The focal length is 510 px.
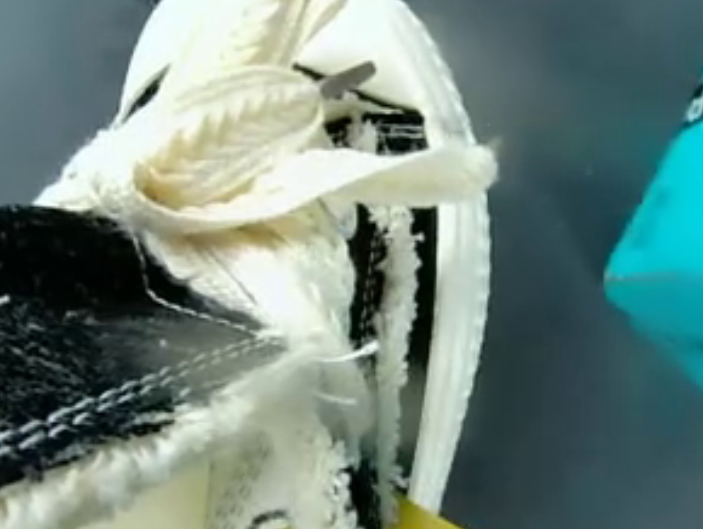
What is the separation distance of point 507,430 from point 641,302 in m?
0.11

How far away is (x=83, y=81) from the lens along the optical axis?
0.963 feet

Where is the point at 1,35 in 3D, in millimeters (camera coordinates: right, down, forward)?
(-266, -181, 296)

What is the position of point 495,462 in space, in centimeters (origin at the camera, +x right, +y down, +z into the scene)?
(8.6, 11.7, 28.1)

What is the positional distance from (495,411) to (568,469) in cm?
6.6

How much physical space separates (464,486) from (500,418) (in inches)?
1.84

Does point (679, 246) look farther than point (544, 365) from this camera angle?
No

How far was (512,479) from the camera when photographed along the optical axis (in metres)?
0.28

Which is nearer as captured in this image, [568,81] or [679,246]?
[679,246]

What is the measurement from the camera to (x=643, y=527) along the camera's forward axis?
27.9 cm

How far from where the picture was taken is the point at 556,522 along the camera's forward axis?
0.28 meters

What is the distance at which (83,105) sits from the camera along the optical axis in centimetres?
29.3

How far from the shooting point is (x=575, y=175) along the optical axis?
29.4 cm

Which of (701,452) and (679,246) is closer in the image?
(679,246)

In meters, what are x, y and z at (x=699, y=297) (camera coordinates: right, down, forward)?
(0.162, 0.012, 0.200)

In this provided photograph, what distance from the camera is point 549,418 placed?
28.4 cm

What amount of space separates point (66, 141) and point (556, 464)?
372 millimetres

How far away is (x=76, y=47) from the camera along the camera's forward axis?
0.29m

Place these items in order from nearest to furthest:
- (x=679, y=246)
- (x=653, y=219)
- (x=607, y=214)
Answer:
(x=679, y=246)
(x=653, y=219)
(x=607, y=214)

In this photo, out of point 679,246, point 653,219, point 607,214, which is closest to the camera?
point 679,246

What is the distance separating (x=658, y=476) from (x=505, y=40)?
309 mm

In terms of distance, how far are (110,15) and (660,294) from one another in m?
0.38

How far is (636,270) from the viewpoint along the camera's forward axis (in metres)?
0.25
